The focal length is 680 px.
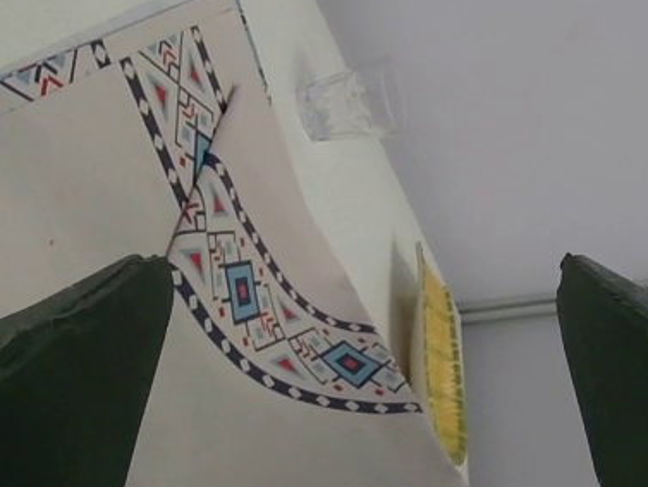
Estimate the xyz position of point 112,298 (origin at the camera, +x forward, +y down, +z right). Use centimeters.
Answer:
(12.2, 1.0, -3.7)

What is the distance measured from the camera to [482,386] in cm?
99.8

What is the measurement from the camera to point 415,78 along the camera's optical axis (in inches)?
27.27

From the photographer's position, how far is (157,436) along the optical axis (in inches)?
11.55

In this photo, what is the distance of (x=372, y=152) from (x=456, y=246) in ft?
0.909

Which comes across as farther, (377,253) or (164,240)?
(377,253)

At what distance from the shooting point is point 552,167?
787 millimetres

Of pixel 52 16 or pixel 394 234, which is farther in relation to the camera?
pixel 394 234

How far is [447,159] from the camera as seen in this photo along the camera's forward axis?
78.7 cm

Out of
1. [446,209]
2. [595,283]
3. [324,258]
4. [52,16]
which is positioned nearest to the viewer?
[595,283]

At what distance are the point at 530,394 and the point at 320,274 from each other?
599 mm

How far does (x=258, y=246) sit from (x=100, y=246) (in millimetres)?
141

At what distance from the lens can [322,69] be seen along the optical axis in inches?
23.25

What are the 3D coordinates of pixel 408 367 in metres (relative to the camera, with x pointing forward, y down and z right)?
(0.693, 0.125, 0.086)

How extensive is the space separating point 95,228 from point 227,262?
0.342 feet

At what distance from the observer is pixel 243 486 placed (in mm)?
327

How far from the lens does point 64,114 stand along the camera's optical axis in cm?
26.9

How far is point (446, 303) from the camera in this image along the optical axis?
0.791m

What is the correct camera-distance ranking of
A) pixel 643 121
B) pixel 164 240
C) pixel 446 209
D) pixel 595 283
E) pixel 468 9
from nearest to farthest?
pixel 595 283
pixel 164 240
pixel 468 9
pixel 643 121
pixel 446 209

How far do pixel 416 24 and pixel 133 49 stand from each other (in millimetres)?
385

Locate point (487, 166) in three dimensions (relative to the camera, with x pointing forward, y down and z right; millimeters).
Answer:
(793, -92, 196)

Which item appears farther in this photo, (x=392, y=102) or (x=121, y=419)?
(x=392, y=102)

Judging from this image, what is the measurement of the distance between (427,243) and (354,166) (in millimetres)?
277
